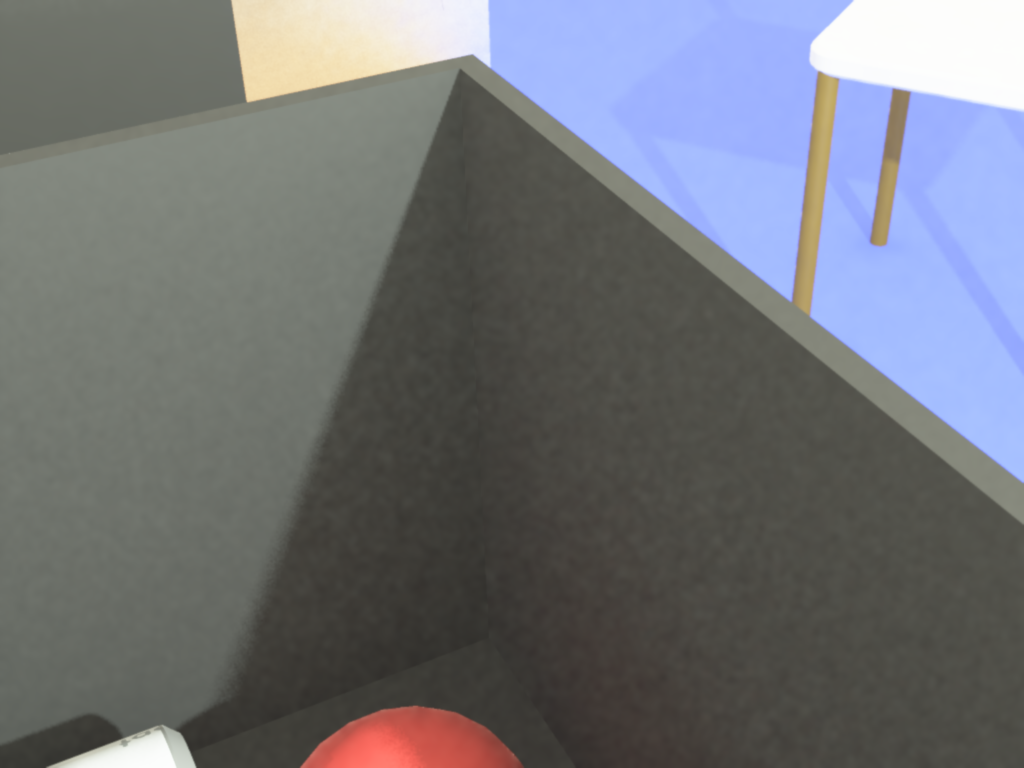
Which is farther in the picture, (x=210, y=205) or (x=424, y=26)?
(x=424, y=26)

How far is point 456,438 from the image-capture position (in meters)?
0.427

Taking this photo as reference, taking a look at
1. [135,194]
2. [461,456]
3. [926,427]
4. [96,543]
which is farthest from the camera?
[461,456]

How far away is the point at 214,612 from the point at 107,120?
16.2 cm

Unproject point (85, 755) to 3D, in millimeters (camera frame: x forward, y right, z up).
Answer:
(364, -116, -101)

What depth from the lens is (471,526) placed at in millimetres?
451

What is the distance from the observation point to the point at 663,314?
294 millimetres

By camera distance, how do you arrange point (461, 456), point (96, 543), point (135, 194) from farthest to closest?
point (461, 456)
point (96, 543)
point (135, 194)

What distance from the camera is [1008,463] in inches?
66.33

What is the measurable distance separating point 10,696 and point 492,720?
0.154m

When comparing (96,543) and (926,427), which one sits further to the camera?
(96,543)

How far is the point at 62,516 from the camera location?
1.231ft

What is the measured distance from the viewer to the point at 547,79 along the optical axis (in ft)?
8.865

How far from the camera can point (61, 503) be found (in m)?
0.373

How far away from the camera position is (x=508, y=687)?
46.6cm

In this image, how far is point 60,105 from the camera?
1.396ft

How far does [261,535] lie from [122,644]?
0.175ft

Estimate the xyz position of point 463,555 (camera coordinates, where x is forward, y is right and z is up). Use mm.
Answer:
(457, -17, -58)

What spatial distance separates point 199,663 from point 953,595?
0.270m

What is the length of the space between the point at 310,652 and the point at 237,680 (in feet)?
0.083

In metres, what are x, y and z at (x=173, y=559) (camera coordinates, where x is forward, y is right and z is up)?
(0.401, -0.101, -0.052)

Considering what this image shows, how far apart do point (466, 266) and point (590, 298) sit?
0.253 feet
